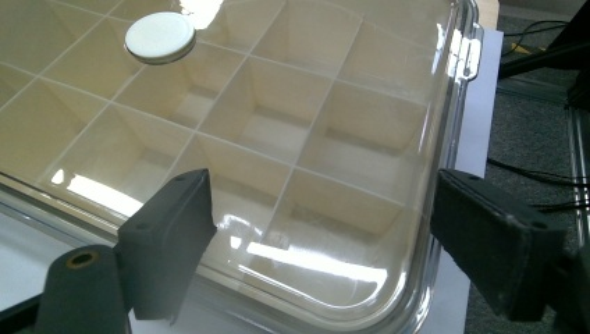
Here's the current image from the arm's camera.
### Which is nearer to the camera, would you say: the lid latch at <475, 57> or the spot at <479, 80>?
the lid latch at <475, 57>

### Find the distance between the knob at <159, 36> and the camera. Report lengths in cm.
15.0 centimetres

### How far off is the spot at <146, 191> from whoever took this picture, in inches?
7.6 inches

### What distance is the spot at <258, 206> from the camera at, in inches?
7.3 inches

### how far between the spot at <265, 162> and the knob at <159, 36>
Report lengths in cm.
8.1 centimetres

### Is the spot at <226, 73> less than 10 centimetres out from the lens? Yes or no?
no

